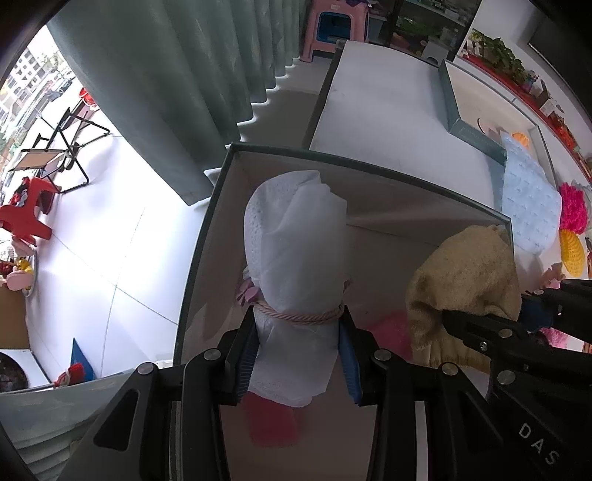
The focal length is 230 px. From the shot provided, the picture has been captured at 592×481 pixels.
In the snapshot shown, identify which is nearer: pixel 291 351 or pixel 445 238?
pixel 291 351

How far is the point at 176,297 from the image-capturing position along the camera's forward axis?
730mm

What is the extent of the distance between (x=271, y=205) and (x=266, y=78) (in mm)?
1074

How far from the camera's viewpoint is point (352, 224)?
0.20 m

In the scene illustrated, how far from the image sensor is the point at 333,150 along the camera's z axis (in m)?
0.23

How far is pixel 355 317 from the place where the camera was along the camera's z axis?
0.620 feet

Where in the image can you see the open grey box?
(370,167)

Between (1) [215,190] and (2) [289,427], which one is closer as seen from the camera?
(1) [215,190]

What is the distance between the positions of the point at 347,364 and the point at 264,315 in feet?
0.13

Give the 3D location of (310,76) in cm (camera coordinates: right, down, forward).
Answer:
(6.7, -95.5, 96.9)

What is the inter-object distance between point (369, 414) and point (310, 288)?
0.565 feet

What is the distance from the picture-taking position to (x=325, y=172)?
13.0 cm

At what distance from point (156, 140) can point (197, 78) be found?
0.21 metres

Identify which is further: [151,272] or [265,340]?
[151,272]

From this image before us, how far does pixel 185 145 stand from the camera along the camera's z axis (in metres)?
0.60

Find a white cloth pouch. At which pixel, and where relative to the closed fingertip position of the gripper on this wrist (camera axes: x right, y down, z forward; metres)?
(295, 252), offset (-0.001, -0.035, -0.049)

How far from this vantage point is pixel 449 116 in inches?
9.46

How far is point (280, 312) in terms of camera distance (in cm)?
9.0

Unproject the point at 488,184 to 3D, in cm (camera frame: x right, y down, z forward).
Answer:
(26.7, -9.6, 22.5)
